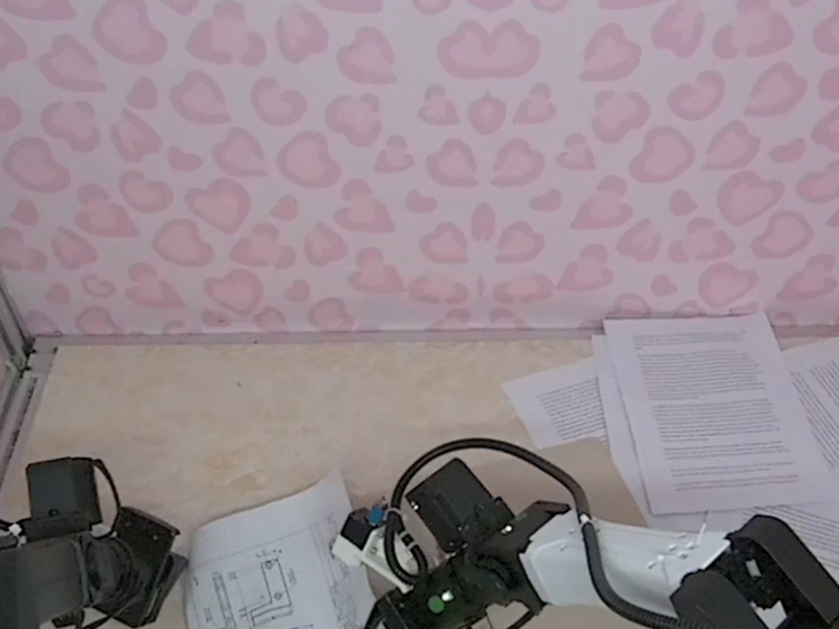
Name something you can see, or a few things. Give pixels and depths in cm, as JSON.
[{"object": "central printed text sheet", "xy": [715, 419], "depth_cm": 115.1}]
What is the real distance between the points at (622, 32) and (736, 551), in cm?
58.3
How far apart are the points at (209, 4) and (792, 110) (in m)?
0.605
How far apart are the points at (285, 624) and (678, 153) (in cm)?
65.9
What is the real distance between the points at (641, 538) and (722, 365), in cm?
57.7
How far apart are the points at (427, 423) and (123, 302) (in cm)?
41.8
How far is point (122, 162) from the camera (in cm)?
107.6
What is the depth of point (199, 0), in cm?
94.4
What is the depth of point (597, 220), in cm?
114.4
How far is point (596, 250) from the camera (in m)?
1.170
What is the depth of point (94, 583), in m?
0.775
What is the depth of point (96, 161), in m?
1.075
